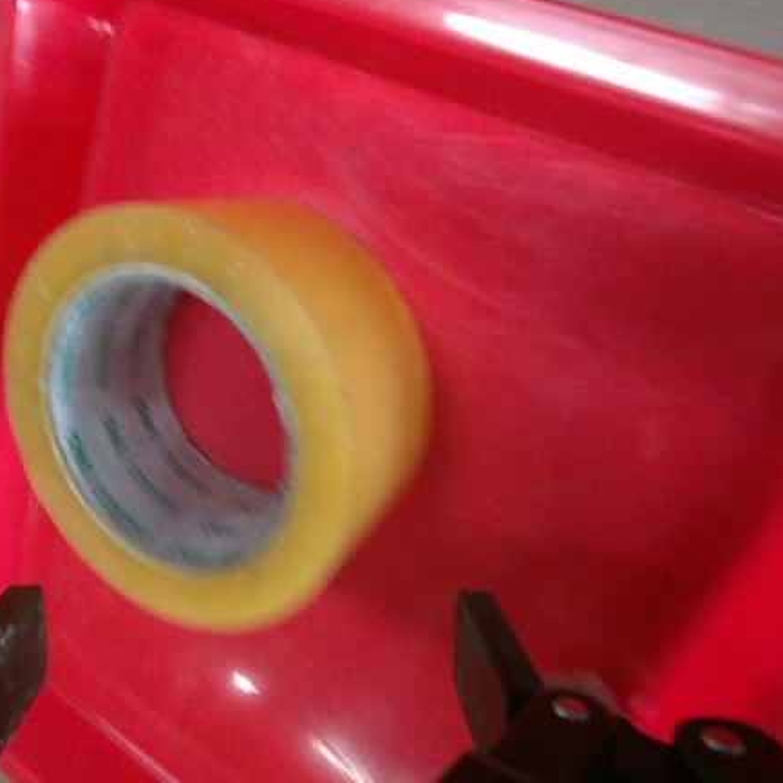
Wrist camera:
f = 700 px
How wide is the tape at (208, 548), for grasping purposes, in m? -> 0.118 meters
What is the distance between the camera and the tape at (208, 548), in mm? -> 192 millimeters
